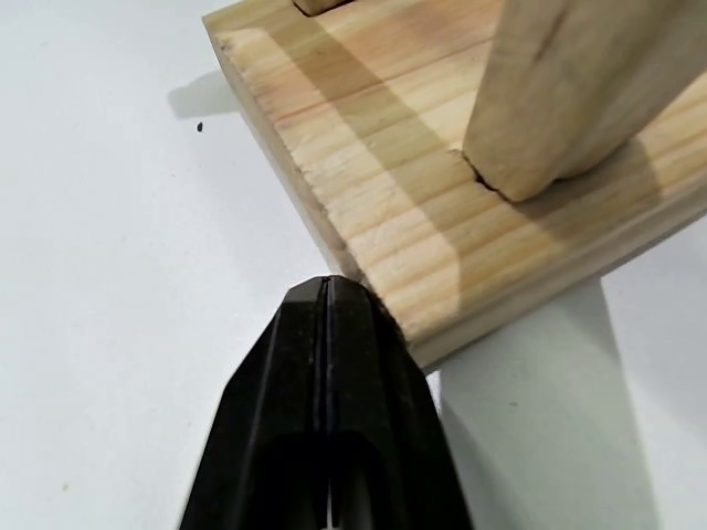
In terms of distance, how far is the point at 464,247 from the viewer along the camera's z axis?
0.264 feet

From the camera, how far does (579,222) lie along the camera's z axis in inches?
3.08

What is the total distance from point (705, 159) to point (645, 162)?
1.6 centimetres

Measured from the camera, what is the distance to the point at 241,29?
138 mm

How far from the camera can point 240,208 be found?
0.432ft

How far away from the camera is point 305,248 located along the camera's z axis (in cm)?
12.2

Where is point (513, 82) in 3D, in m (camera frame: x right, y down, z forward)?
(0.030, -0.036, 0.062)

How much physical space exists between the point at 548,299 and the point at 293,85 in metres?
0.11

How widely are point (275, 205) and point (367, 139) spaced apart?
47 millimetres

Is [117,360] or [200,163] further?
[200,163]

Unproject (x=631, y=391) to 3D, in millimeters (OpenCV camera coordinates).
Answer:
(79, 32, 93)

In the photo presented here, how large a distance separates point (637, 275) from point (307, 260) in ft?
0.35

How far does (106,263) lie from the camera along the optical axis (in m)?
0.12

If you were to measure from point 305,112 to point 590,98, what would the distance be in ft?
0.27

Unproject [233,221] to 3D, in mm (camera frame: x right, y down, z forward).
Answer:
(-44, -22, 129)

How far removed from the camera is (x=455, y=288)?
0.08 meters

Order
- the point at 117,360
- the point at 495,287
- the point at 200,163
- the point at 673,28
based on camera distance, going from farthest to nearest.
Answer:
the point at 200,163 → the point at 117,360 → the point at 495,287 → the point at 673,28

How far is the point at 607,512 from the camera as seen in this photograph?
0.08 m

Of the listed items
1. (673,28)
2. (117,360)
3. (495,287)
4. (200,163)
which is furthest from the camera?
(200,163)

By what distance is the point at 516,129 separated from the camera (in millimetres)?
67

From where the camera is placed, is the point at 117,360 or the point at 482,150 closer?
the point at 482,150
